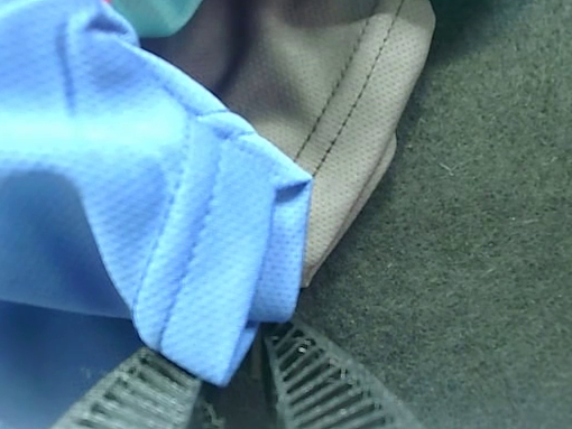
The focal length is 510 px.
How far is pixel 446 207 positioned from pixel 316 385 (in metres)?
0.06

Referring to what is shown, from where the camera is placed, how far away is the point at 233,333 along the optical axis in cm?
10.5

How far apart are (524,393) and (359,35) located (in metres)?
0.10

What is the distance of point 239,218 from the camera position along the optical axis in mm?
107

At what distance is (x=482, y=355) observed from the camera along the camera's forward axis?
0.443 feet

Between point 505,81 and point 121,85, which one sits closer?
point 121,85

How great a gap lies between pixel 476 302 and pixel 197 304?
76 millimetres

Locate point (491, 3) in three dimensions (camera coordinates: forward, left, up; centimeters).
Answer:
(14.9, -5.8, 6.0)

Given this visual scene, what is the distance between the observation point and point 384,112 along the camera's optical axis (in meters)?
0.14

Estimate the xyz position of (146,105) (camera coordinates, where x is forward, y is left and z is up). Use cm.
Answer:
(10.5, 2.9, 2.2)

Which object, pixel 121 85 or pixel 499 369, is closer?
pixel 121 85

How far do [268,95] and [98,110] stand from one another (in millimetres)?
58

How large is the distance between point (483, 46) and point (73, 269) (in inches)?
4.87

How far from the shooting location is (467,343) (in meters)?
0.14

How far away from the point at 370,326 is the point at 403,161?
4.7 cm

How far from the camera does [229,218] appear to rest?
0.11 metres

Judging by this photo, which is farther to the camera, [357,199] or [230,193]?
[357,199]

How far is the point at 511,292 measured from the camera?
5.38 inches

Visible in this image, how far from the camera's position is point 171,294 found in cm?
10.4

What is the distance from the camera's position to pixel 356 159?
143 millimetres

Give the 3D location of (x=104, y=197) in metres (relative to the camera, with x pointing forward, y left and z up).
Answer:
(0.097, 0.035, 0.003)
